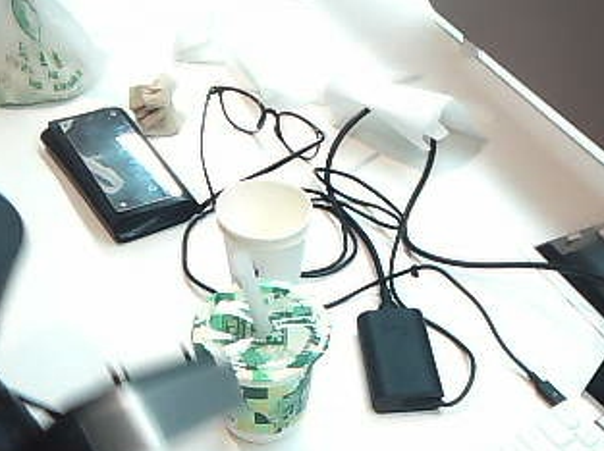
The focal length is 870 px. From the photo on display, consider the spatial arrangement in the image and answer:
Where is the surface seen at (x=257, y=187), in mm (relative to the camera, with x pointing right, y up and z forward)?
(-35, 29, 696)

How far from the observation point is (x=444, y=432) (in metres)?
0.63

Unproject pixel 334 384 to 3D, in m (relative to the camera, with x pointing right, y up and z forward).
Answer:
(0.025, -0.122, 0.663)

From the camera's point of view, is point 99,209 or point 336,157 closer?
point 99,209

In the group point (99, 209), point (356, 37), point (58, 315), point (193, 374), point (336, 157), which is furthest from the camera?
point (356, 37)

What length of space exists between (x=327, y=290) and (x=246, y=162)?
192 millimetres

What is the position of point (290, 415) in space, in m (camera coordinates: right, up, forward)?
(-0.008, -0.131, 0.597)

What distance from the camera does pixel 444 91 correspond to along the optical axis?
98.5cm

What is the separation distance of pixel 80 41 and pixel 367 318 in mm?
468

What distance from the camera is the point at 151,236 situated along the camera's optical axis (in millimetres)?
790

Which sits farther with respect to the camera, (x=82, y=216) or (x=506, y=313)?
(x=82, y=216)

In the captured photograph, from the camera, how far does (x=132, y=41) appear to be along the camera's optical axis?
3.432 ft

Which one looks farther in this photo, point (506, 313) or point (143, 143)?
point (143, 143)

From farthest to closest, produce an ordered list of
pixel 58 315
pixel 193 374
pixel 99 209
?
pixel 99 209 > pixel 58 315 > pixel 193 374

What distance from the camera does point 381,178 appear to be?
2.819 feet

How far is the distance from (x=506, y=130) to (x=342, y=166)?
0.624 feet

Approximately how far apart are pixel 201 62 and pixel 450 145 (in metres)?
0.30

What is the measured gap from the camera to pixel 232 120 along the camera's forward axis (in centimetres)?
92.9

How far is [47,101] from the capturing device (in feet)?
3.08

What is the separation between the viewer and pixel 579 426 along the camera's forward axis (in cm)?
62.7

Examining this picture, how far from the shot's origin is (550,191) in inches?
33.58

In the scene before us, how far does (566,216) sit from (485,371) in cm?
22.2

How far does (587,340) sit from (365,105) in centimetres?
31.3
